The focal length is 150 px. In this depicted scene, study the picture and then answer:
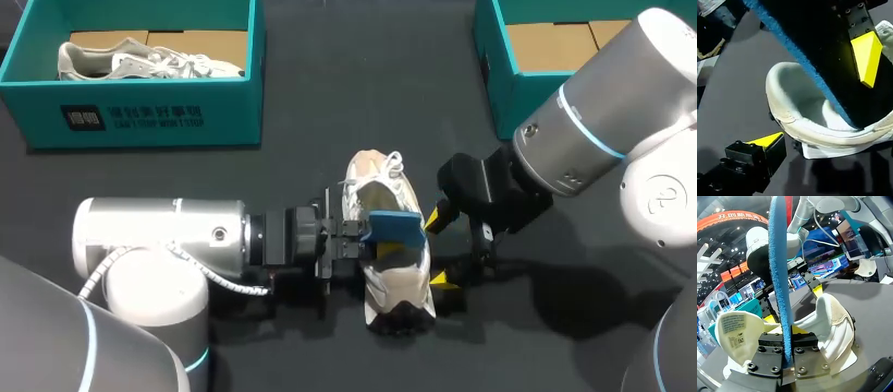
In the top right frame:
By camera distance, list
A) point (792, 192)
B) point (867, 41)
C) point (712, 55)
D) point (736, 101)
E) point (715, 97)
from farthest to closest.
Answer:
point (712, 55)
point (715, 97)
point (736, 101)
point (792, 192)
point (867, 41)

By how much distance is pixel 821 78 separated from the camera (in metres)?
0.080

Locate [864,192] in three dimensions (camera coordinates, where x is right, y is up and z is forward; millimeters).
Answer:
(74, -121, 144)

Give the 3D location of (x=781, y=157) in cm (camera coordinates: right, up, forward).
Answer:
(-1.3, -4.7, 11.4)

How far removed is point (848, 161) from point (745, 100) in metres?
0.204

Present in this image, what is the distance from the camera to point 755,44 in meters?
0.347

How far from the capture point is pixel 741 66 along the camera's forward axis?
32.5 cm

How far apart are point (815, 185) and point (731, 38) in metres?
0.438

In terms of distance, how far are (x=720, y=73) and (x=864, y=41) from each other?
34.8 centimetres

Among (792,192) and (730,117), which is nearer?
(792,192)

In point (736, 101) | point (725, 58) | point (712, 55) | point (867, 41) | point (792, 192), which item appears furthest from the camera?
point (712, 55)

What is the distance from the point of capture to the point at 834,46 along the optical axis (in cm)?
9.2

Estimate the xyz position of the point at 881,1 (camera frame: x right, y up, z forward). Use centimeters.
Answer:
(8.7, 10.6, 11.8)

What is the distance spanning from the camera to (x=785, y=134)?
0.710 ft

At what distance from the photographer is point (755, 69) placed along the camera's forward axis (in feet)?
0.993

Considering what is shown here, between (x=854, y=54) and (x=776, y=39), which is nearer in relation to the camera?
(x=854, y=54)

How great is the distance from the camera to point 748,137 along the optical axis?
9.34 inches

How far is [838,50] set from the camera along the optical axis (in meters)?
0.095

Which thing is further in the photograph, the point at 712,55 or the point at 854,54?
the point at 712,55

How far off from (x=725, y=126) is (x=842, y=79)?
250mm

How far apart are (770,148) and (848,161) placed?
0.395 ft

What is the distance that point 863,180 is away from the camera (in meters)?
0.151

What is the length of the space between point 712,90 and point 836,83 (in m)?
0.336
